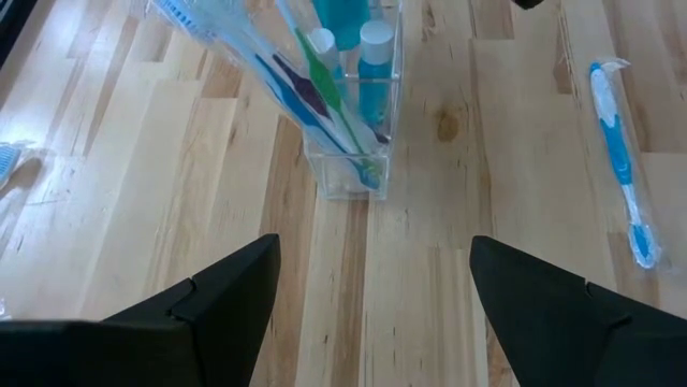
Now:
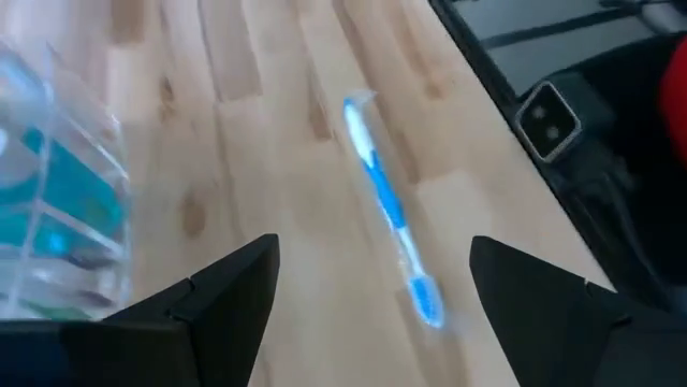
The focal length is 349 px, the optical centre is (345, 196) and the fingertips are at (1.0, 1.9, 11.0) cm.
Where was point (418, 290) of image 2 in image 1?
[638, 234]
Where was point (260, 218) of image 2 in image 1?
[500, 141]
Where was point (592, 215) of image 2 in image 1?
out of view
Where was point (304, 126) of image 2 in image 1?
[549, 77]
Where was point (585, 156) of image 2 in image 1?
out of view
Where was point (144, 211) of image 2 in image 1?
[407, 109]
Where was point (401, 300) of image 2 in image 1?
[613, 239]
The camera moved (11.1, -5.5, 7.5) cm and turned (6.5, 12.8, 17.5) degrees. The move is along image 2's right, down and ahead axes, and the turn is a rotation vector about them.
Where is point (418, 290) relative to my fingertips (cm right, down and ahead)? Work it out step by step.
Match in image 1: (638, 234)
Lens distortion: small
With the camera's turn undone = (638, 234) rotated by (-6.5, -12.8, -17.5) degrees = (530, 198)
Disparity in x = 530 - 418 = 112 px
Pixels from centre = 530 - 345 = 185 px
Depth = (focal length × move right - pixels from centre × move ahead) / disparity = (349 × 11.1 - 185 × 7.5) / 112 = (3873.9 - 1387.5) / 112 = 2486.4 / 112 = 22.2 cm
Right of the camera = (x - centre x) × depth / focal length = (418 - 345) × 22.2 / 349 = 4.6 cm
Down from the camera = (y - centre y) × depth / focal length = (290 - 196) × 22.2 / 349 = 6.0 cm
Offset = (right, down, depth) - fingertips = (4.6, 6.0, 22.2) - (1.0, 1.9, 11.0) = (3.6, 4.1, 11.2) cm
Would the fingertips close on that exact spot? no
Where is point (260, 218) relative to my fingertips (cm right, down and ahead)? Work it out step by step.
Match in image 1: (500, 141)
Lens distortion: small
With the camera's turn undone = (500, 141) rotated by (-6.5, -12.8, -17.5) degrees = (398, 154)
Disparity in x = 398 - 260 = 138 px
Pixels from centre = 398 - 345 = 53 px
Depth = (focal length × move right - pixels from centre × move ahead) / disparity = (349 × 11.1 - 53 × 7.5) / 138 = (3873.9 - 397.5) / 138 = 3476.4 / 138 = 25.2 cm
Right of the camera = (x - centre x) × depth / focal length = (260 - 345) × 25.2 / 349 = -6.1 cm
Down from the camera = (y - centre y) × depth / focal length = (218 - 196) × 25.2 / 349 = 1.6 cm
Offset = (right, down, depth) - fingertips = (-6.1, 1.6, 25.2) - (1.0, 1.9, 11.0) = (-7.1, -0.3, 14.2) cm
Would the fingertips close on that exact spot? no
